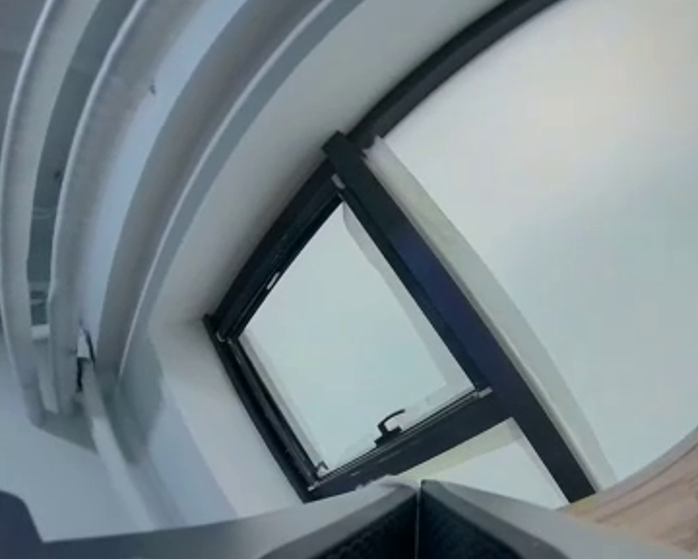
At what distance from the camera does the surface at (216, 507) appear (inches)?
34.7 inches
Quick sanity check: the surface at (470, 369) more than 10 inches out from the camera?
Yes
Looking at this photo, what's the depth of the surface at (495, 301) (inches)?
26.6 inches
